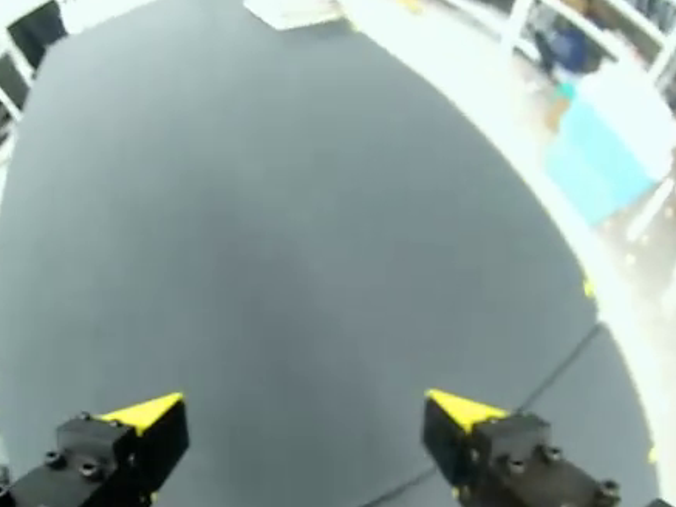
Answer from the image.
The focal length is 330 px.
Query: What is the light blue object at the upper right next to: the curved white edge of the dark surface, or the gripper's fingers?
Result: The curved white edge
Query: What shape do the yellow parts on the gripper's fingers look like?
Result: They look roughly triangular.
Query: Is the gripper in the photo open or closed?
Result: Open
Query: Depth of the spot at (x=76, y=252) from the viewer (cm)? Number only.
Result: 27.1
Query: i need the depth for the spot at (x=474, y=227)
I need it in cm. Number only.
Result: 33.1
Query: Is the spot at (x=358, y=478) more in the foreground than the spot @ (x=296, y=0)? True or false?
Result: true
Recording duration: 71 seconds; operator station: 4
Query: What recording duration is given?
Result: The recording duration is 71 seconds.
